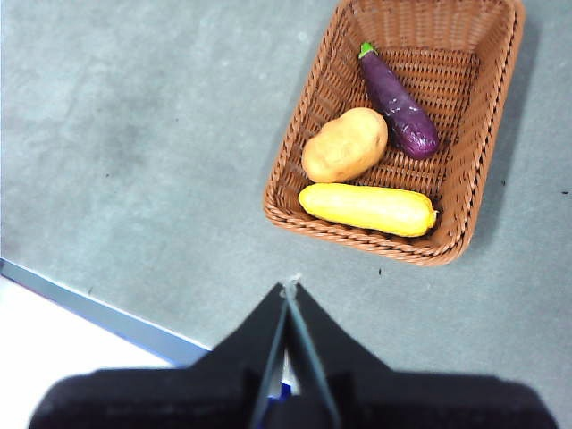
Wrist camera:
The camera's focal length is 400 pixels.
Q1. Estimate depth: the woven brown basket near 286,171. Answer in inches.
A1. 16 in.

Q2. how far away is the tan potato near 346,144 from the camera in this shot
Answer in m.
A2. 0.38 m.

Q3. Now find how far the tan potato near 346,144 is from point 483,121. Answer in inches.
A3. 5 in.

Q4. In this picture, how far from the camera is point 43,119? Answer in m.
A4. 0.63 m.

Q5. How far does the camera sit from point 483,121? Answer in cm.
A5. 36 cm.

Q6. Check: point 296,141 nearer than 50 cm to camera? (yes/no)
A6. Yes.

